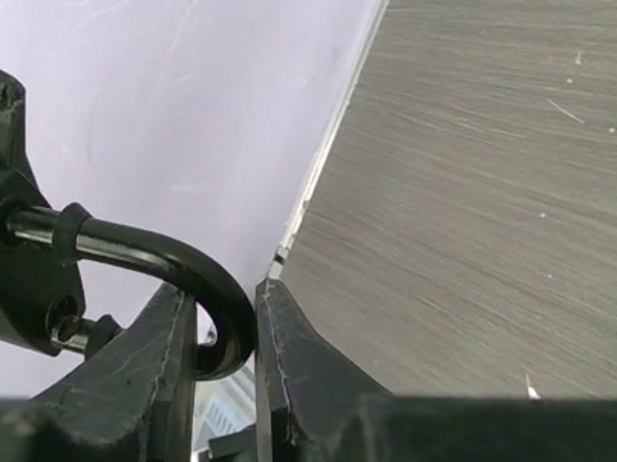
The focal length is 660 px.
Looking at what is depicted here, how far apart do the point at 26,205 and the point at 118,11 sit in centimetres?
53.6

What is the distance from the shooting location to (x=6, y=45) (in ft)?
1.873

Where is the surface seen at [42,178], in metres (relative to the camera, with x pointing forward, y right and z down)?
(0.625, -0.262, -0.052)

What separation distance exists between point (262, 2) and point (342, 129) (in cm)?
15.9

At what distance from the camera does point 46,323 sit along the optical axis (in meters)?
0.150

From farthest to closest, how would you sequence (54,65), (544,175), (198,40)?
(198,40) → (54,65) → (544,175)

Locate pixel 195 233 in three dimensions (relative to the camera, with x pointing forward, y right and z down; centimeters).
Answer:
(73.5, -12.9, 0.2)

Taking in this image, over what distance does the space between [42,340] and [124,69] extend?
53.3 centimetres

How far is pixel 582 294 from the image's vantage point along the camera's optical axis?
1.504 ft

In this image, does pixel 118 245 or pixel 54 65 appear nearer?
pixel 118 245

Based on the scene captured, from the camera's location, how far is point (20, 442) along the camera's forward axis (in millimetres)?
34

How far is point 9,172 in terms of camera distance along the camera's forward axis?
0.137m

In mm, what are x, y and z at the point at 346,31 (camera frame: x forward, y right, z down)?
(740, 41, -223)

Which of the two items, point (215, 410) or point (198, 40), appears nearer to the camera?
point (198, 40)

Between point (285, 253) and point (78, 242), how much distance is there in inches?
23.67

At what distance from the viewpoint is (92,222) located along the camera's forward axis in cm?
13.5

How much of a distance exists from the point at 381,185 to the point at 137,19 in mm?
287

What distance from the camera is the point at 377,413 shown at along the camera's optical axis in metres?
0.037

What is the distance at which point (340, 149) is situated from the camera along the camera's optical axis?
69.2 cm

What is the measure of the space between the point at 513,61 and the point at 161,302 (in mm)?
485

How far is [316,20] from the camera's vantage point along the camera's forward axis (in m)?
0.733

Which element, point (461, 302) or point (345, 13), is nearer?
point (461, 302)

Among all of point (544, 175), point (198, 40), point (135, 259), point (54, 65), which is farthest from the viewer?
point (198, 40)
